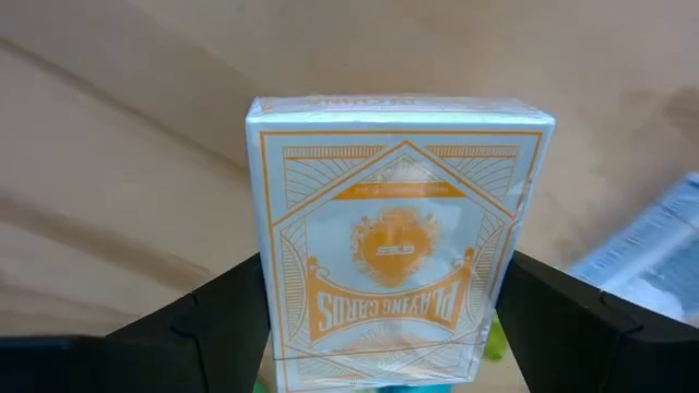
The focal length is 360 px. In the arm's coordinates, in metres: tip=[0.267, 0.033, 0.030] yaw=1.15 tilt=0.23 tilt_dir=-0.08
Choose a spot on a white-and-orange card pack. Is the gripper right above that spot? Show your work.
White-and-orange card pack: pixel (395, 235)
Where the gripper would land: (385, 261)
Gap right in the image: about 0.000 m
Gap up in the image: about 0.023 m
Image right, in the arm's axes = (cos(yaw), sin(yaw)) = (cos(1.15), sin(1.15)) = (0.408, 0.913)
Image up, in the arm's axes = (-sin(yaw), cos(yaw)) = (-0.913, 0.408)
Move = gap right * image right + gap up * image up = 0.000 * (0.408, 0.913) + 0.023 * (-0.913, 0.408) = (-0.021, 0.009) m
New position = tip + move = (0.267, 0.033) + (-0.021, 0.009) = (0.246, 0.042) m
Length of the move = sqrt((-0.021)^2 + 0.009^2) = 0.023 m
Lined up (within 0.02 m)? 0.023 >= 0.02, so no
